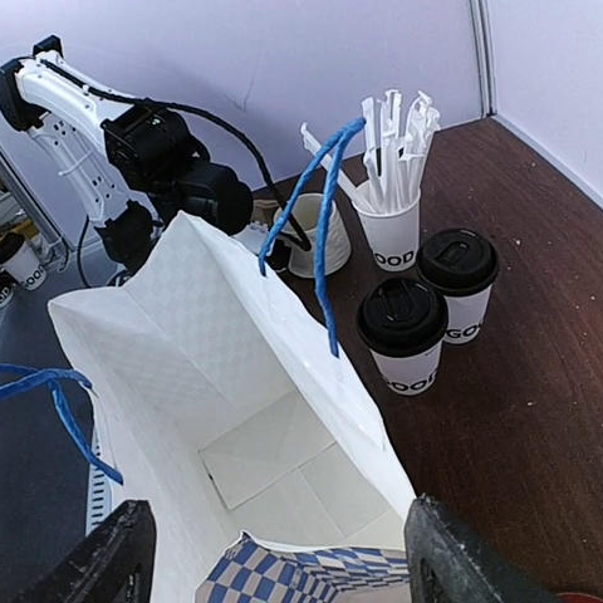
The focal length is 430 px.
Operator: I need to line up with the cup seen at (405, 314). How far sideways?
Robot: Should be 11.7 centimetres to the right.
Operator: I need to line up with the bag seen at (231, 420). How far sideways?
Robot: Should be 5.0 centimetres to the left.
Operator: Along the gripper's pointing direction, how far is the fingertip plane from the cup seen at (405, 314)?
Robot: Looks like 27.4 centimetres.
Operator: Please tell me the depth of the bag seen at (231, 420) as seen from the camera.
Robot: I'd say 47.3 centimetres.
